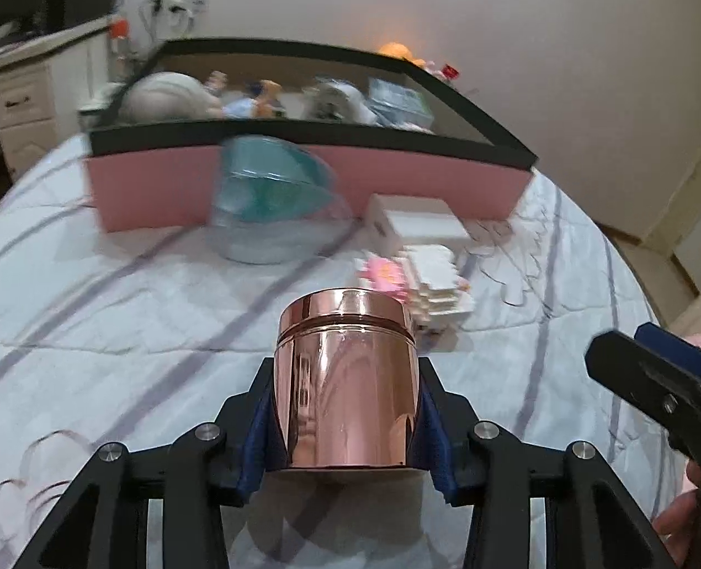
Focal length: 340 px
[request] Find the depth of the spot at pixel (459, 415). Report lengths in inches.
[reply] Its depth is about 3 inches.
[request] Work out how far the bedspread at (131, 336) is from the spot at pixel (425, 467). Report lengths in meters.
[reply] Best guess: 0.12 meters.
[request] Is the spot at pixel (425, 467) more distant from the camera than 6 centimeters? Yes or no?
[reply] yes
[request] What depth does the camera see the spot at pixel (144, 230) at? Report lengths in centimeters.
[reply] It's roughly 15 centimeters from the lens.
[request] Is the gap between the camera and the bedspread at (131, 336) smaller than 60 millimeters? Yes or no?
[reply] no
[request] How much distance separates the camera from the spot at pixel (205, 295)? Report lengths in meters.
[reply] 0.14 meters.
